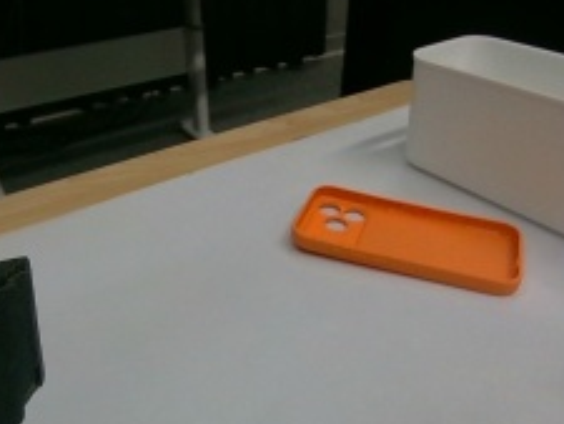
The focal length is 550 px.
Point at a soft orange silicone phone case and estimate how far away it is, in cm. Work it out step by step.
Position in the image: (457, 249)
Endpoints: (298, 216), (522, 263)
Size in pixels = √((522 − 298)² + (263 − 216)²) = 229 px
True size ≈ 15.6 cm
Depth = focal length × true size / size in pixels = 550 × 15.6 / 229 = 37.5 cm
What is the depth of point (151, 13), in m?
2.025
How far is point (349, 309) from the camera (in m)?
0.331
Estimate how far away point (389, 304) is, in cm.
33.4
